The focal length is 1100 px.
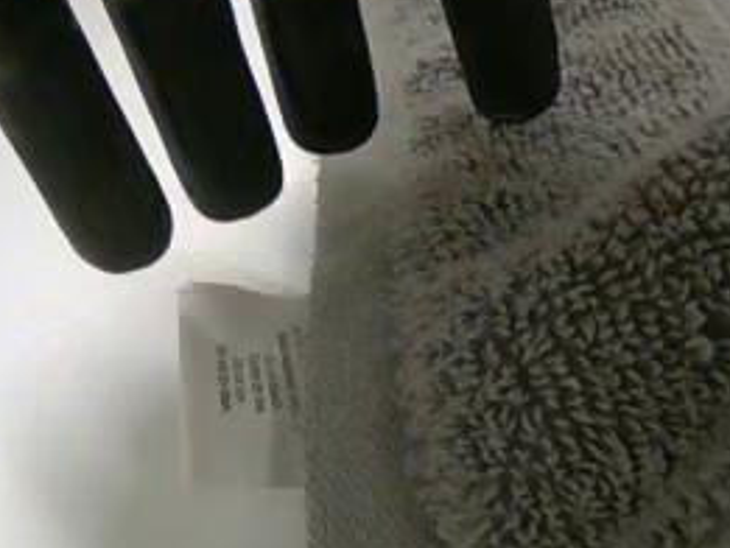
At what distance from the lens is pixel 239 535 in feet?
0.470

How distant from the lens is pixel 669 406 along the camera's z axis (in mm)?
113

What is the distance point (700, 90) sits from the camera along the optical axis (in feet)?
0.513

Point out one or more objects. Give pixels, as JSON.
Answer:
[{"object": "small white label", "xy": [241, 381]}, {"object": "towel", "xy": [599, 370]}]

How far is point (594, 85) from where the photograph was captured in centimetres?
16.9

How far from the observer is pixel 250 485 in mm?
150

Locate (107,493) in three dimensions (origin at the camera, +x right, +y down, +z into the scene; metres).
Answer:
(-0.039, 0.033, 0.168)

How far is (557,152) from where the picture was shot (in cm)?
15.8

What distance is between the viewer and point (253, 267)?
196 mm

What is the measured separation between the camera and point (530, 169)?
15.8 centimetres

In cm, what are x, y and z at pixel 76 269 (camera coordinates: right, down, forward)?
(-6.2, -0.1, 24.4)
